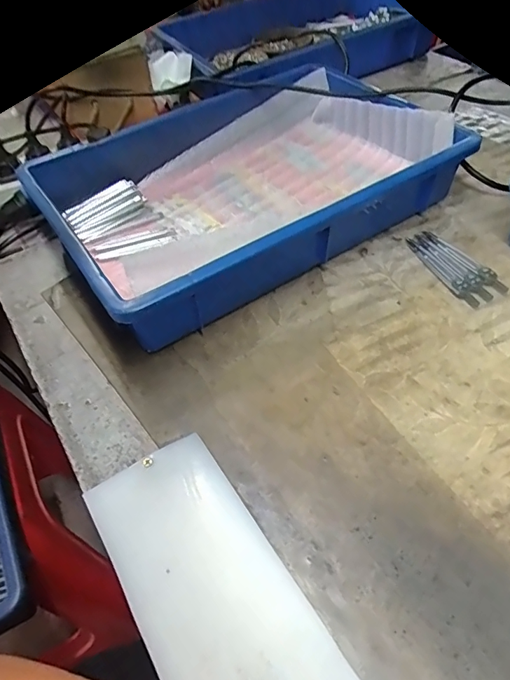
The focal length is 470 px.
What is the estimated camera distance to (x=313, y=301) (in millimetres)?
456

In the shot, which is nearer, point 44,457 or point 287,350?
point 287,350

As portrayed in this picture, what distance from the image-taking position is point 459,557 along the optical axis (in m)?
0.305

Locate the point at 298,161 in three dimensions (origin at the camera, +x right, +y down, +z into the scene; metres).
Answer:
(0.055, -0.224, 0.586)

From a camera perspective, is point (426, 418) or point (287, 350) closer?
point (426, 418)

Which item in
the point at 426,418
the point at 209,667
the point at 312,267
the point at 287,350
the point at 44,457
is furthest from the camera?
the point at 44,457

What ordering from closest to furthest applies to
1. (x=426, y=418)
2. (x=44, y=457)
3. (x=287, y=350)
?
(x=426, y=418) < (x=287, y=350) < (x=44, y=457)

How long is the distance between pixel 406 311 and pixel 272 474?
208 millimetres

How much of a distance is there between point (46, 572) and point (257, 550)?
0.428m

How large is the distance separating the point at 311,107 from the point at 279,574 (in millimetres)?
578

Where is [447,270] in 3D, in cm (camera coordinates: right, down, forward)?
(19.1, -6.9, 46.3)

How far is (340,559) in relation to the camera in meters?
0.307

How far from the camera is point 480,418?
0.367 m

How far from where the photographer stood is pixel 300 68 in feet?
2.004

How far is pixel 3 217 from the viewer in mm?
520

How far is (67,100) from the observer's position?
1.835 ft

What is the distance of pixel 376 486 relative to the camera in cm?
33.8

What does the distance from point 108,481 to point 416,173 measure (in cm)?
39.2

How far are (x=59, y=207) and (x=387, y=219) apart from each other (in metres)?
0.339

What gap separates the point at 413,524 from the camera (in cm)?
31.9

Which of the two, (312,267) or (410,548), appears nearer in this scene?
(410,548)

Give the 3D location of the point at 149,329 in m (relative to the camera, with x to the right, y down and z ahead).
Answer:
(-0.087, -0.008, 0.385)

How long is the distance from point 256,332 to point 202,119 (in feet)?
0.994
